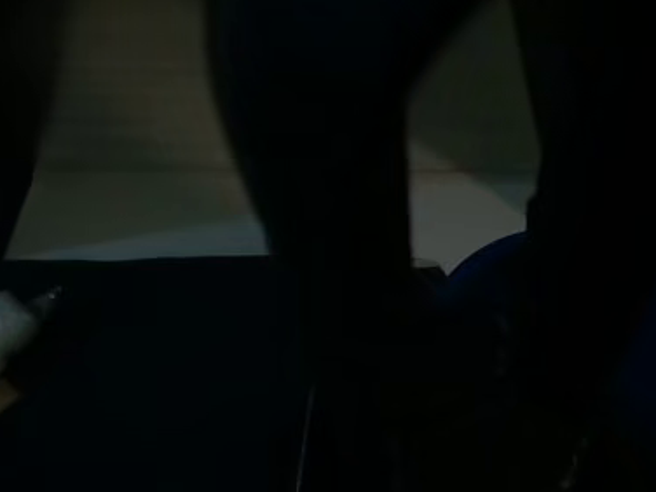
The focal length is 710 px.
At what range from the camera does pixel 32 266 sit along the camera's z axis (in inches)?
34.85

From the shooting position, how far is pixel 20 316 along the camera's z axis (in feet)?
2.597

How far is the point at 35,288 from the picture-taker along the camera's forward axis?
86.5 centimetres

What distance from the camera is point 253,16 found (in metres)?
0.039

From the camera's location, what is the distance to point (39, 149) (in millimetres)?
1005

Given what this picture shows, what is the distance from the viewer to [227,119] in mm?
44

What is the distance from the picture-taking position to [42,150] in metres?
1.003

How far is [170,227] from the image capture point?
0.918 metres
